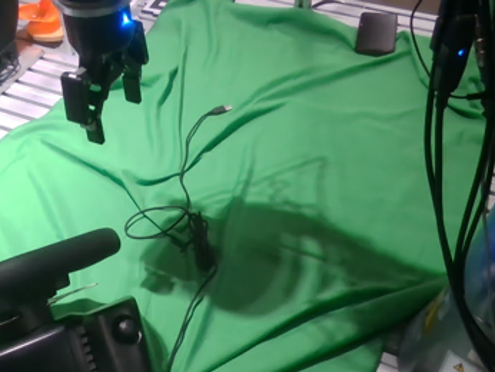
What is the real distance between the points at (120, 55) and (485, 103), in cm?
42.0
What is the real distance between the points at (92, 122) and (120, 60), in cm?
8.0
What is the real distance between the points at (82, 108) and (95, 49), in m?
0.066
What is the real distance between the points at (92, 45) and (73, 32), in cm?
2.4
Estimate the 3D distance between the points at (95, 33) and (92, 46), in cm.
1.6
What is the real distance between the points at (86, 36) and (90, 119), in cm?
9.4
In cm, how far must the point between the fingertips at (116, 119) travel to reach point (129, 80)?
5.3
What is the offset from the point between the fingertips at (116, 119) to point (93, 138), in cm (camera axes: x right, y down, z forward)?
-2.2, 3.2, -4.3
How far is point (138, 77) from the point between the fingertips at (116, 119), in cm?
5.9
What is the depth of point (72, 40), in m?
0.734
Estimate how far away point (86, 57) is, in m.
0.736
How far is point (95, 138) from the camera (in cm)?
79.6
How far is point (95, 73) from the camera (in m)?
0.746
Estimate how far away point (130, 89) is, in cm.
85.2
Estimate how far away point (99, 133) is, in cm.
79.8
